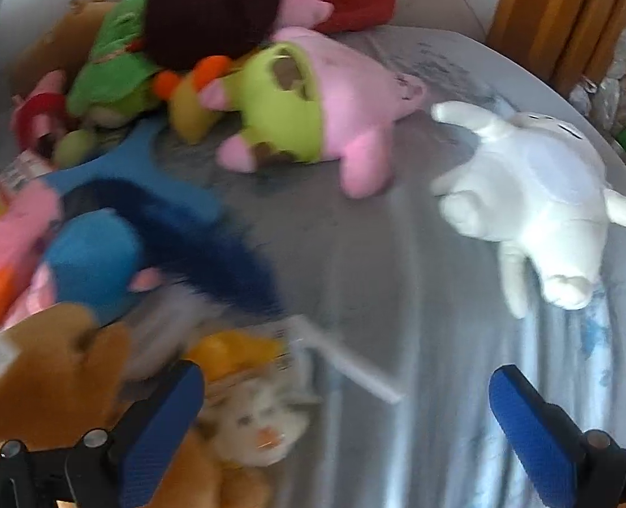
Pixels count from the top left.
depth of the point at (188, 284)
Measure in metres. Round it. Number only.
0.26
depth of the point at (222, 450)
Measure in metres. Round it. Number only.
0.19
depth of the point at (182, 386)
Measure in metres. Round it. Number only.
0.10
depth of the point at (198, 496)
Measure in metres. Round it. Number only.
0.15
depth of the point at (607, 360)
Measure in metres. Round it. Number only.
0.25
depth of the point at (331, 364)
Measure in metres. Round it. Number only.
0.26
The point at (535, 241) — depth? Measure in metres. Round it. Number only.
0.26
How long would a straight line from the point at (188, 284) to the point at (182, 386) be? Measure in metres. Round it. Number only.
0.17
